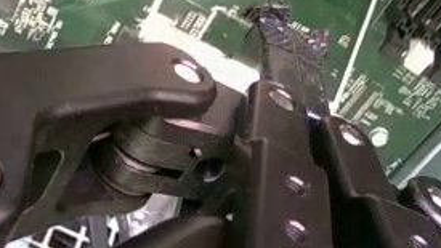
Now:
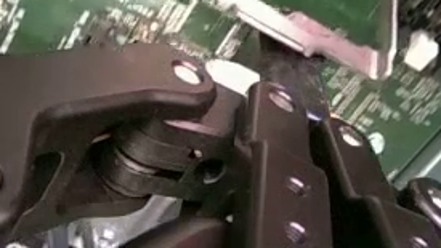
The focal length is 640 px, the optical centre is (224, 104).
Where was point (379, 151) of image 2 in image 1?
[381, 145]
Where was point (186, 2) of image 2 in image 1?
[207, 13]
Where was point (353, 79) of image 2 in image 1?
[359, 79]
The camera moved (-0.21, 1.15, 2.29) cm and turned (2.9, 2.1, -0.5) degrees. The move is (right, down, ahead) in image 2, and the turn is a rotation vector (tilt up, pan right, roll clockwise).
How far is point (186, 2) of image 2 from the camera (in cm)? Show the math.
Same point in image 1: (207, 13)
Lens distortion: small
With the camera's turn undone = (207, 13) rotated by (-2.9, -2.1, 0.5) degrees = (184, 45)
Parallax in y = 45 - 2 = 43 px
Pixels from centre = 45 - 104 = -59 px
Depth = (focal length × move down - pixels from centre × move ahead) / parallax = (640 × 1.15 - (-59) × 2.29) / 43 = (736 - (-135.11)) / 43 = 871.11 / 43 = 20.3 cm
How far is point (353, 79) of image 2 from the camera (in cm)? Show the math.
Same point in image 1: (359, 79)
Lens distortion: small
With the camera's turn undone = (359, 79) rotated by (-2.9, -2.1, 0.5) degrees = (335, 113)
Parallax in y = 113 - 79 = 34 px
Pixels from centre = 113 - 104 = 9 px
Depth = (focal length × move down - pixels from centre × move ahead) / parallax = (640 × 1.15 - 9 × 2.29) / 34 = (736 - 20.61) / 34 = 715.39 / 34 = 21.0 cm
